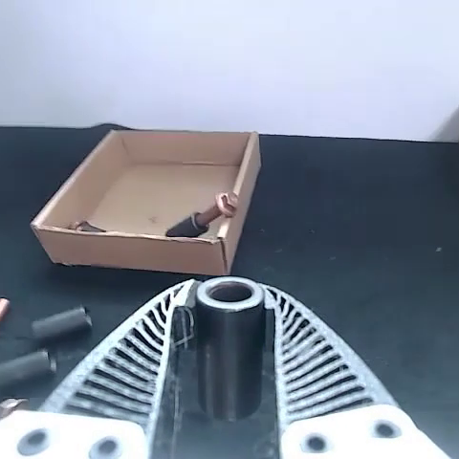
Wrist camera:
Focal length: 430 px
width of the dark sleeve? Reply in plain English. Close to 1.8 cm.
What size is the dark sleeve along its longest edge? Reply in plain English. Looks like 4.2 cm.
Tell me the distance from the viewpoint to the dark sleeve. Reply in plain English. Somewhere near 11.6 cm.
